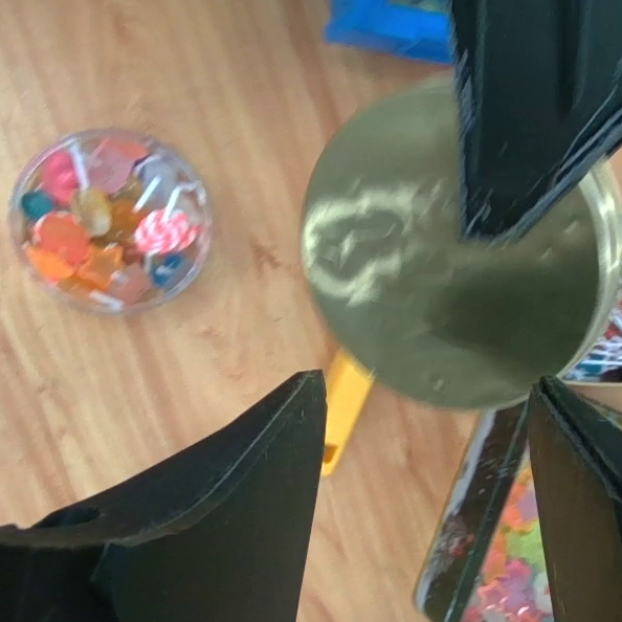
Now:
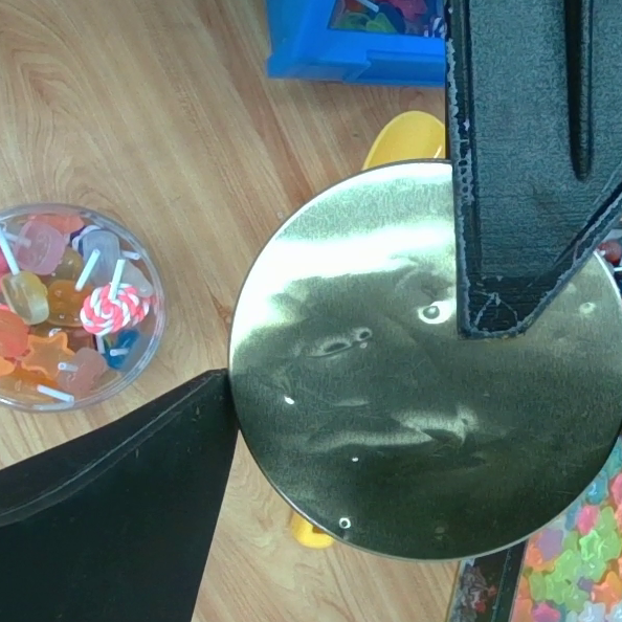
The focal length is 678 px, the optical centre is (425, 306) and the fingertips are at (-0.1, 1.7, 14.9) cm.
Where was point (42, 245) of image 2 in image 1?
[110, 167]
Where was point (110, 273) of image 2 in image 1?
[166, 200]
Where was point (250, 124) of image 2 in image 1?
[303, 83]
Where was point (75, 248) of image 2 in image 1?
[137, 174]
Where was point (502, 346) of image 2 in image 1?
[495, 253]
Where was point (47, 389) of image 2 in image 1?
[99, 295]
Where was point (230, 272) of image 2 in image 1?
[269, 215]
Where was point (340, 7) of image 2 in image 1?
out of view
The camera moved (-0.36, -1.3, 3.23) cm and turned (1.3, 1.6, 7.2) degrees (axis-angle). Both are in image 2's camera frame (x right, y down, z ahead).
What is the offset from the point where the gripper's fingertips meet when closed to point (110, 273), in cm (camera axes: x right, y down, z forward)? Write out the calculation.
Same point in image 1: (166, 200)
Lens distortion: small
With the camera's turn undone = (166, 200) rotated by (-1.3, -1.6, -7.2) degrees = (134, 249)
Parallax in x = 134 − 110 = 24 px
Pixels from centre = 134 − 425 = -291 px
Depth = (focal length × move right − pixels from centre × move ahead) ÷ parallax = (678 × (-0.36) − (-291) × 3.23) ÷ 24 = (-244.08 − (-939.93)) ÷ 24 = 695.85 ÷ 24 = 29.0 cm
Right of the camera = (x − centre x) × depth ÷ focal length = (110 − 425) × 29.0 ÷ 678 = -13.5 cm
Down from the camera = (y − centre y) × depth ÷ focal length = (273 − 306) × 29.0 ÷ 678 = -1.4 cm
From the fingertips = (right, down, depth) − fingertips = (-13.5, -1.4, 29.0) − (-0.1, 1.7, 14.9) = (-13.4, -3.1, 14.1) cm
If I closed now, would that point be between the fingertips? no
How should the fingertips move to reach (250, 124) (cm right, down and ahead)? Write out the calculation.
Same point in image 1: (303, 83)
Lens distortion: small
With the camera's turn undone = (303, 83) rotated by (-1.3, -1.6, -7.2) degrees = (258, 117)
Parallax in x = 258 − 250 = 8 px, too small to triangulate
Depth by eye ≈ 35.5 cm
Right of the camera = (x − centre x) × depth ÷ focal length = (250 − 425) × 35.5 ÷ 678 = -9.2 cm
Down from the camera = (y − centre y) × depth ÷ focal length = (124 − 306) × 35.5 ÷ 678 = -9.5 cm
From the fingertips = (right, down, depth) − fingertips = (-9.2, -9.5, 35.5) − (-0.1, 1.7, 14.9) = (-9.1, -11.2, 20.6) cm
If I closed now, would that point be between the fingertips? no
